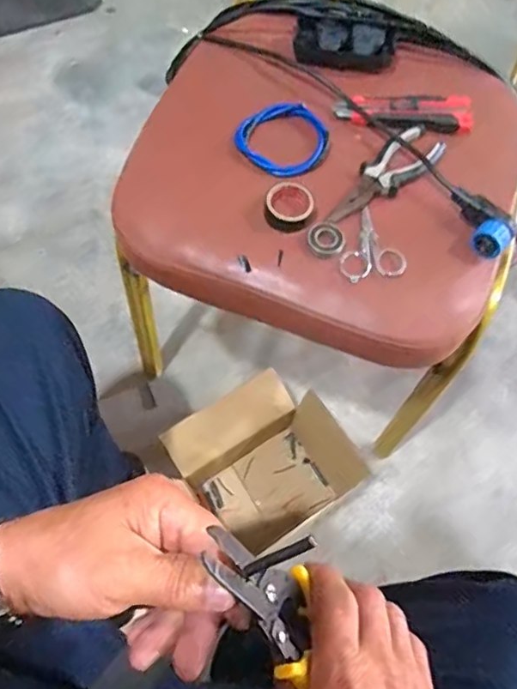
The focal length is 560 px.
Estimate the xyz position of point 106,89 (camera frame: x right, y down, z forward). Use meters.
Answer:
(-0.345, -0.577, 1.256)

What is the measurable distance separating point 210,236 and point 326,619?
35.1cm

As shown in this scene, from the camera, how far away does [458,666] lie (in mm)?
445

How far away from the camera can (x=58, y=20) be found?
1.252 m

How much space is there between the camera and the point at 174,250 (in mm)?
532

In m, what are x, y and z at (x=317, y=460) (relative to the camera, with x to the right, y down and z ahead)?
(0.092, 0.182, 0.872)

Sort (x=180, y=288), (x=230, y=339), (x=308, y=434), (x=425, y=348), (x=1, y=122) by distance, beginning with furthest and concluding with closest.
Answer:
(x=1, y=122) → (x=230, y=339) → (x=308, y=434) → (x=180, y=288) → (x=425, y=348)

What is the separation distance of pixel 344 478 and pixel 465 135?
0.509 meters

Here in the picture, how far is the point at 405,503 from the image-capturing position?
0.871 m

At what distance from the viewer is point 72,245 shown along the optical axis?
3.333ft

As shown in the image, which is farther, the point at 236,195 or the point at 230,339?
the point at 230,339

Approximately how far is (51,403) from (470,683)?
0.412 metres

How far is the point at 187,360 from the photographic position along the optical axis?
36.89 inches

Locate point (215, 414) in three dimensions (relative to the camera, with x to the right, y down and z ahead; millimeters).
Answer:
(-61, 98, 787)

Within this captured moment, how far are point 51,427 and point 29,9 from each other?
1.181 m

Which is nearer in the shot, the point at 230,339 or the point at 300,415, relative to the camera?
the point at 300,415

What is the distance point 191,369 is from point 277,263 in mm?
451

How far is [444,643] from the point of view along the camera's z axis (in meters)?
0.458

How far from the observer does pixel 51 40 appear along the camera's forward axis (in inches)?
49.34

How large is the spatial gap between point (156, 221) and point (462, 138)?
329 mm

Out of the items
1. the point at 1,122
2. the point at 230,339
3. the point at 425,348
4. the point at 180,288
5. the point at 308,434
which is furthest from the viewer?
the point at 1,122

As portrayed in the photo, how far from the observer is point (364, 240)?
20.31 inches

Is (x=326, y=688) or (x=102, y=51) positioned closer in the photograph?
(x=326, y=688)
